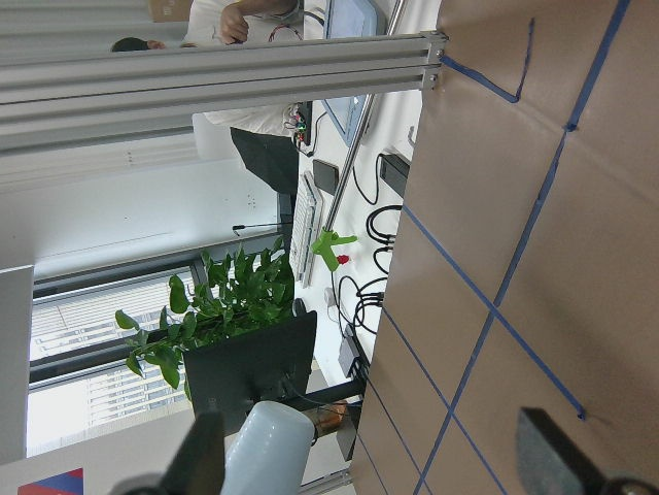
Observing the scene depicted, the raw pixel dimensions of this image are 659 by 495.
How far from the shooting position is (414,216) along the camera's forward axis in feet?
2.44

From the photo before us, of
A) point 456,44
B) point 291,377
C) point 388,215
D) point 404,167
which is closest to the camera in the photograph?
point 456,44

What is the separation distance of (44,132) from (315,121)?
2.763 ft

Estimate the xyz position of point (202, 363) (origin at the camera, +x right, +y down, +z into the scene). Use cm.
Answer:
(-28.4, 25.5, 105.3)

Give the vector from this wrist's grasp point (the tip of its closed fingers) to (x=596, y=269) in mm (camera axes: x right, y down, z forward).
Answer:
(240, -37, 294)

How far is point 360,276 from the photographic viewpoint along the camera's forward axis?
3.880 feet

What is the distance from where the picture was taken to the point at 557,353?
524 millimetres

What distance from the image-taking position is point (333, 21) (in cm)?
96.0

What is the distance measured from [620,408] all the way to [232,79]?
51.0 cm

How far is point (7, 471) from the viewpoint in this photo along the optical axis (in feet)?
7.85

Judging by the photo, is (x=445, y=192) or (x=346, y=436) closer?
(x=445, y=192)

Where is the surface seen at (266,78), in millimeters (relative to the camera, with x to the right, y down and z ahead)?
(-71, -182, 519)

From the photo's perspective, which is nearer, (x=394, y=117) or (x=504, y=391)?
(x=504, y=391)

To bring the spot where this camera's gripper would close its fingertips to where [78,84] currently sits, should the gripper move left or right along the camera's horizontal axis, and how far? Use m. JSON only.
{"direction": "left", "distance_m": 0.251}

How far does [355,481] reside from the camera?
134.6cm

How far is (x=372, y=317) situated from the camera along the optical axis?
3.583 ft

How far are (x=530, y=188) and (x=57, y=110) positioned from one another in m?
0.48

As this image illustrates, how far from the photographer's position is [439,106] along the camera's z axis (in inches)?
24.57

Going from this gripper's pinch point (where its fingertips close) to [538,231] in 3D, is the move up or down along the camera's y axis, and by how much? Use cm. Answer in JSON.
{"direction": "up", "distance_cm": 7.5}

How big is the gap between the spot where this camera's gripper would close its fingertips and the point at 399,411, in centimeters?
85.6

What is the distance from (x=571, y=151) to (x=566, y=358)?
8.66 inches

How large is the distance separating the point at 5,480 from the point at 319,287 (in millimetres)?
2073

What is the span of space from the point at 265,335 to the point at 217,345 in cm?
11.0

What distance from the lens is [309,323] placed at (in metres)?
1.13

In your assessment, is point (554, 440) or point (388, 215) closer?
point (554, 440)

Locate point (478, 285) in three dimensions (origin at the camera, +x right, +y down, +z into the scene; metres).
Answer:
(0.193, 0.049, 0.630)

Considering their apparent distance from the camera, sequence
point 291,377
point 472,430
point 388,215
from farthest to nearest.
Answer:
point 291,377
point 388,215
point 472,430
